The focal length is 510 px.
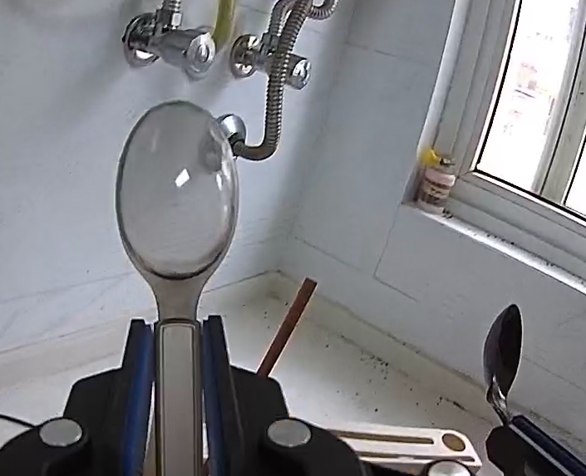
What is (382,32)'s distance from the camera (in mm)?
669

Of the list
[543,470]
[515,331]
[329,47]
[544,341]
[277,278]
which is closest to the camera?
[543,470]

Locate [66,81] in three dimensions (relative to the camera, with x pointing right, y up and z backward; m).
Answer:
(-0.179, 0.127, -0.368)

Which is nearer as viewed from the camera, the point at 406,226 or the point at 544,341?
the point at 544,341

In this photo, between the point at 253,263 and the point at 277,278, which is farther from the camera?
the point at 277,278

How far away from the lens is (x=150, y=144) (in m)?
0.128

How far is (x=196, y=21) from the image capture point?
452mm

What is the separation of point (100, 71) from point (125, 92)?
37mm

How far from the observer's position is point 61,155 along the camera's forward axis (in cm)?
39.6

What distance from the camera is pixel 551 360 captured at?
611 mm

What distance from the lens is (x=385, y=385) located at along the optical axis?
668 mm

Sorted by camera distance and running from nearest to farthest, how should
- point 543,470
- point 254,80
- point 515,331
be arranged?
1. point 543,470
2. point 515,331
3. point 254,80

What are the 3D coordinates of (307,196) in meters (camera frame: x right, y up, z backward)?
(0.022, 0.062, -0.774)

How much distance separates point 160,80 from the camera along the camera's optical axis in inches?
17.74

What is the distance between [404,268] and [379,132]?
0.191 metres

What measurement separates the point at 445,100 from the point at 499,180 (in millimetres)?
140

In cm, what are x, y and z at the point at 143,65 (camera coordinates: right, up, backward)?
(-13.0, 15.6, -42.6)

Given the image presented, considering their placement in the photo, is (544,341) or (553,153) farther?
(553,153)

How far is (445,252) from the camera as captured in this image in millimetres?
675

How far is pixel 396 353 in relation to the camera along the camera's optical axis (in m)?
0.717

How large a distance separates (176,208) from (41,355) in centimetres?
42.6

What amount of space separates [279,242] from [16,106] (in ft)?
1.627

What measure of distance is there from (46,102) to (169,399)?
1.107 ft
